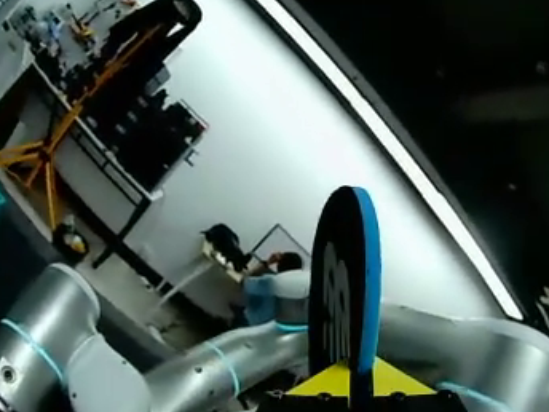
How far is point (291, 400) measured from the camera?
0.082 m

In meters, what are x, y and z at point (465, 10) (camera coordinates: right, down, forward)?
(1.270, -1.485, 1.878)

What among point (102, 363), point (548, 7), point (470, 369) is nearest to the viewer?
point (470, 369)

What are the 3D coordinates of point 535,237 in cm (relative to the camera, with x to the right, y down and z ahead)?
(269.3, 29.6, 274.7)

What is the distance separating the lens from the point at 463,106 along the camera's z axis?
8.155ft

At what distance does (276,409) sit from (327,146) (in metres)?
3.132

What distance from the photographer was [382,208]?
3.276 metres

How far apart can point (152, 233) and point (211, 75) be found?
1.469 metres

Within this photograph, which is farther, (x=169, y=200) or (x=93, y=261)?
(x=169, y=200)

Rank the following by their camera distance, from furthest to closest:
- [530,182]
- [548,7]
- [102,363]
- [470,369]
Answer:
[530,182]
[548,7]
[102,363]
[470,369]

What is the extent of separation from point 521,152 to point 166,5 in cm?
304.8

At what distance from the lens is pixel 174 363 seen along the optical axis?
43.1 cm

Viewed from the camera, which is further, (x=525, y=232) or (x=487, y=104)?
(x=525, y=232)

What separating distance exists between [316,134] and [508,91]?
1723mm

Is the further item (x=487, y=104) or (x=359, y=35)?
(x=359, y=35)

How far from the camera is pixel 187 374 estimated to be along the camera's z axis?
41.9 cm

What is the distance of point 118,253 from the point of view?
2888mm

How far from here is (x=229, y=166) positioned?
2955 millimetres

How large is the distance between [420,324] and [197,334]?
9.357 feet

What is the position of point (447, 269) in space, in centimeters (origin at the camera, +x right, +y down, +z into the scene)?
(198.7, 73.1, 349.3)

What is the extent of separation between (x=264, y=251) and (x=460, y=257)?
7.609ft

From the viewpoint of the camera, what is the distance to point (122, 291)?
248.7 centimetres

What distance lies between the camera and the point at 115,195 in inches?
111.46
